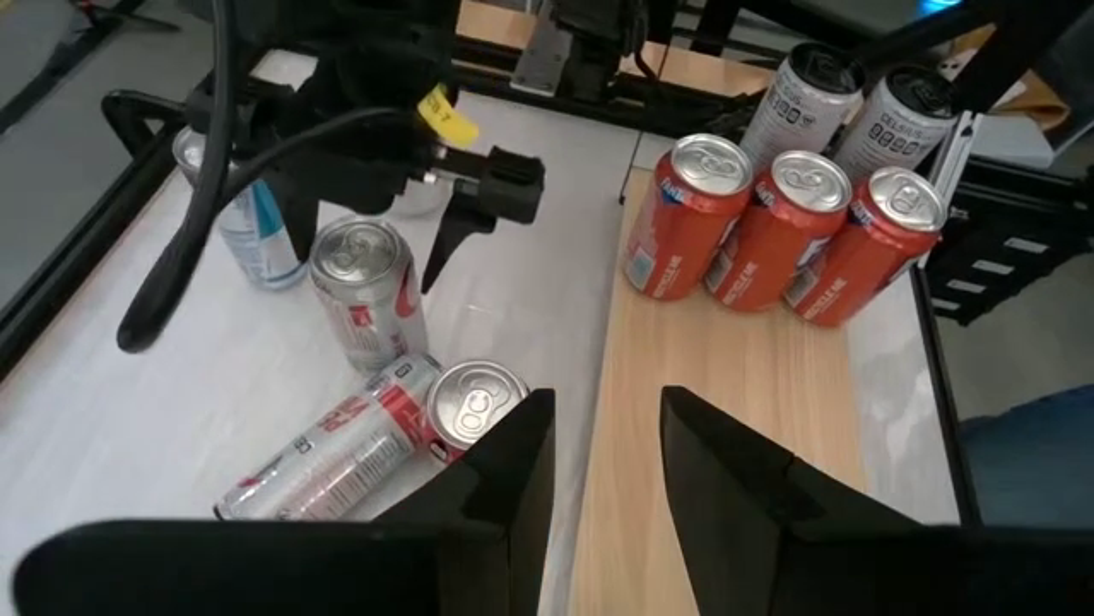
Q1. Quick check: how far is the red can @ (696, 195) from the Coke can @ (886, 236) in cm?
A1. 13.0

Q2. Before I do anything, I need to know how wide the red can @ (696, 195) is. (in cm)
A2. 5.8

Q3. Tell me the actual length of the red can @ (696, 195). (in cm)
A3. 12.5

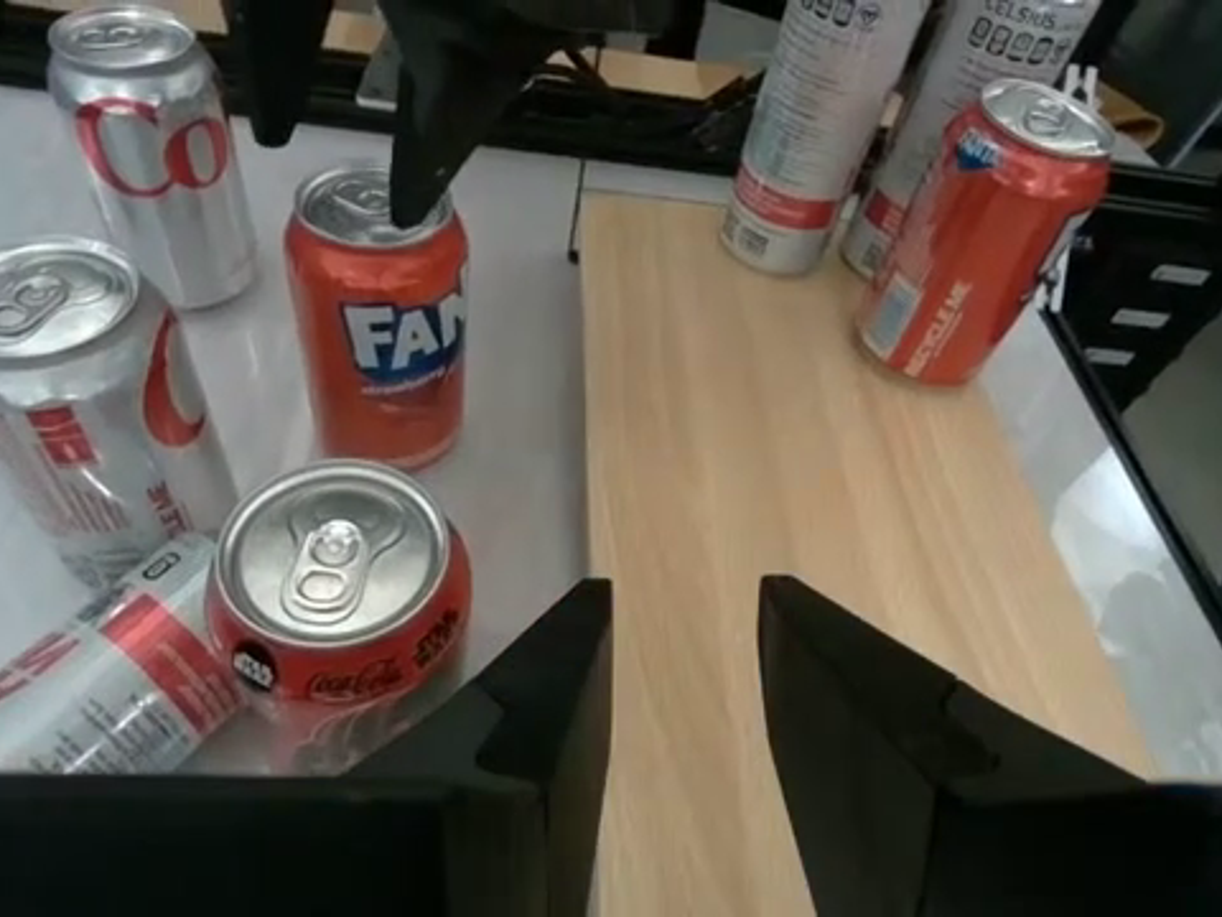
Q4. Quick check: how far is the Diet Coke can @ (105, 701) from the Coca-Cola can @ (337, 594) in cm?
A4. 9.8

